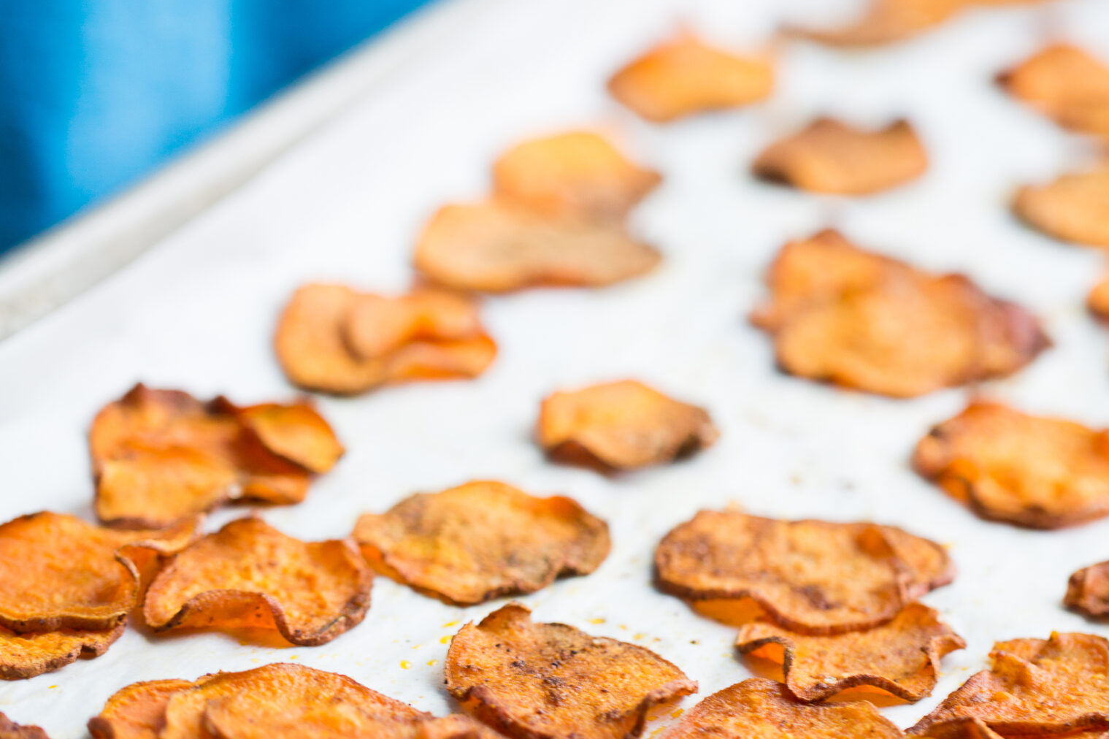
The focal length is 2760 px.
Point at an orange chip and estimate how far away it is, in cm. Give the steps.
Position in the image: (799, 569)
Edge pixels: (653, 558), (953, 576)
Apparent size = √((953 - 653)² + (576 - 558)²) = 301 px
Physical size ≈ 5.6 cm
Distance = focal length × physical size / apparent size = 2760 × 5.6 / 301 = 51.3 cm
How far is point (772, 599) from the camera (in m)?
0.501
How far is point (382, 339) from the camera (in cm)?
58.1
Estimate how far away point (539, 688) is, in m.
0.477
